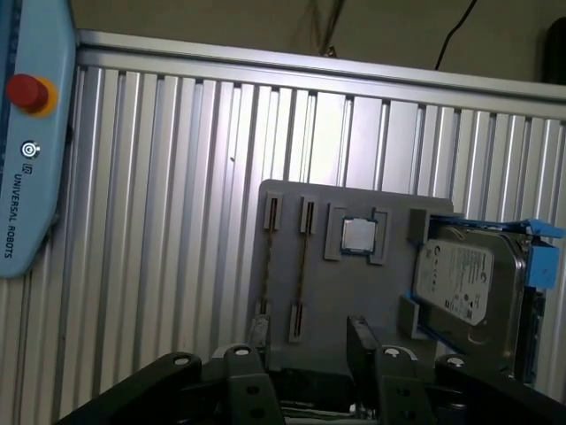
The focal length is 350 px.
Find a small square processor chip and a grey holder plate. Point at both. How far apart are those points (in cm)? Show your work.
Small square processor chip: pixel (359, 234), depth ~ 35.4 cm
Grey holder plate: pixel (354, 293), depth ~ 36.8 cm
Gap across the image ~ 6.3 cm
Depth gap = 36.8 - 35.4 = 1.4 cm
Total distance = sqrt(gap across the image**2 + depth gap**2) = sqrt(6.3**2 + 1.4**2) = 6.5 cm
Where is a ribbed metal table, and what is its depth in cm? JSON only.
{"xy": [158, 221], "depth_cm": 36.5}
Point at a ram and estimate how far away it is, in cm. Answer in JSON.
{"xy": [300, 271], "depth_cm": 36.5}
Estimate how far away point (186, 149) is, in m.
0.363
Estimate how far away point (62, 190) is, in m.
0.360
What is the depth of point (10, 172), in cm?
32.2
